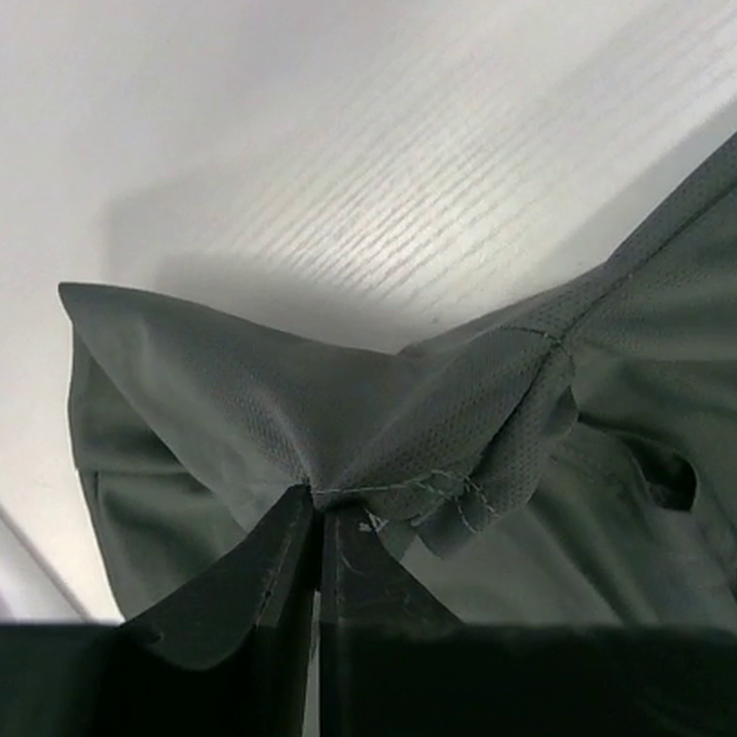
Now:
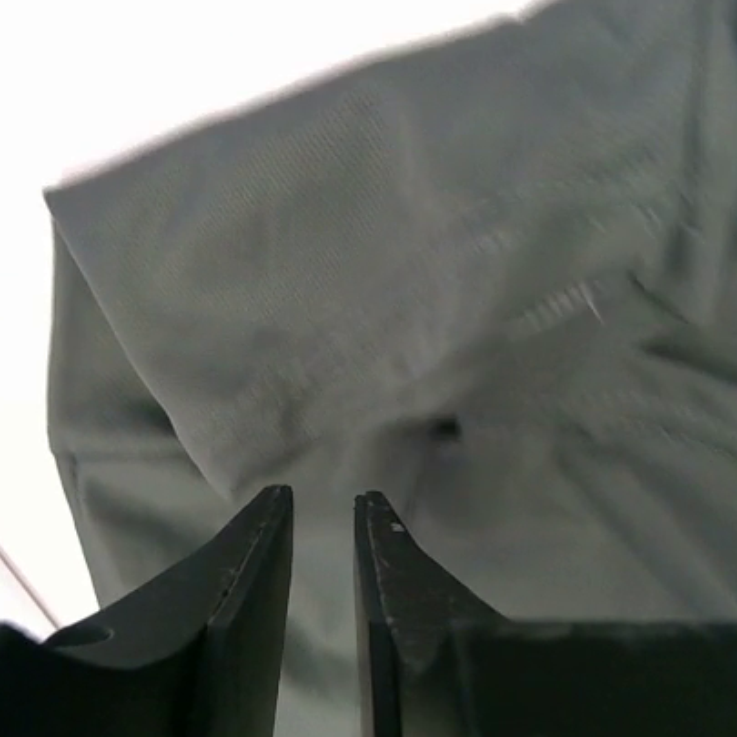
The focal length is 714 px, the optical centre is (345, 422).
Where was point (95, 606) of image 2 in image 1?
[100, 569]
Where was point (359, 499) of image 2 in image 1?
moved
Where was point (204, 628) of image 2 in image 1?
on the gripper
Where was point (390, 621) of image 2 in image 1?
on the gripper
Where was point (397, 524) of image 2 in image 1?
on the gripper
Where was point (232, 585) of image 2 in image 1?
on the gripper
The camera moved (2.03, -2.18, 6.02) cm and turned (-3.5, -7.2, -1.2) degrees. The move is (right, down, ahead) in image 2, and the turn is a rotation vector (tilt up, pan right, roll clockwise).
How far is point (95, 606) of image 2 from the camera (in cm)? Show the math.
Same point in image 1: (100, 569)
Lens distortion: small
Without the rotation = (100, 569) rotated by (3.5, 7.2, 1.2) degrees = (196, 516)
Parallax in x = 196 − 95 = 101 px
Pixels from centre = 196 − 345 = -149 px
Depth = (focal length × move right − pixels from centre × move ahead) / parallax = (714 × 2.03 − (-149) × 6.02) / 101 = (1449.42 − (-896.98)) / 101 = 2346.4 / 101 = 23.2 cm
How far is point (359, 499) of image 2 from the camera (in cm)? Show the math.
Same point in image 1: it moved, so can't triangulate
Estimated depth ≈ 13.3 cm
